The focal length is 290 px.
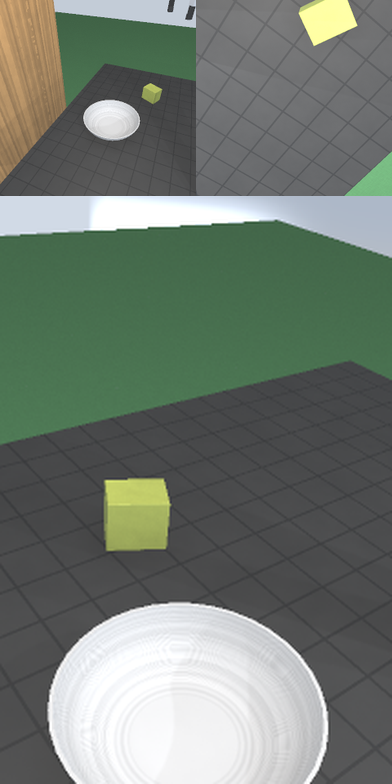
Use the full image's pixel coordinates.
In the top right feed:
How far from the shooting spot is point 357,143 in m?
0.500

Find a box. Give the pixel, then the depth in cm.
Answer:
[327,16], 36.3 cm

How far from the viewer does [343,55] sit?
17.29 inches

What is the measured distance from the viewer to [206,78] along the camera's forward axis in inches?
18.48

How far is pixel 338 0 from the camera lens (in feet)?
1.165

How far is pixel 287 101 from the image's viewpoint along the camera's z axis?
476mm

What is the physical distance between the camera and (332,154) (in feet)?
1.681

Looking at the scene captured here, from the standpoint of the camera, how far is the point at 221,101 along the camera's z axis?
19.04 inches
